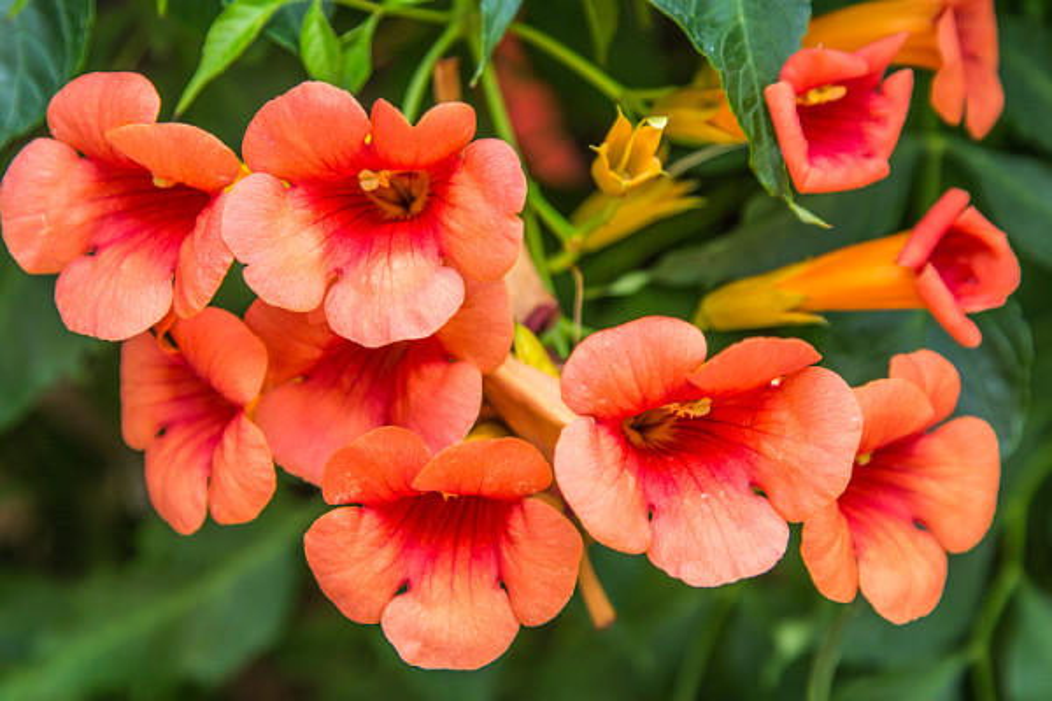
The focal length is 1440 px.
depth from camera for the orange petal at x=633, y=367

about 265 millimetres

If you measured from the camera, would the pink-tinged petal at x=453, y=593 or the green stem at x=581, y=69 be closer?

the pink-tinged petal

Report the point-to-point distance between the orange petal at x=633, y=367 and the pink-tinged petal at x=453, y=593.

about 55 millimetres

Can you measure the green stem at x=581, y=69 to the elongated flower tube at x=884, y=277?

about 84 millimetres

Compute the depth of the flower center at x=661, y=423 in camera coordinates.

about 291 millimetres

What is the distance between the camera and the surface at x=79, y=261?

about 282 millimetres

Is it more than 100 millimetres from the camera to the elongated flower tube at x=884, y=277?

yes

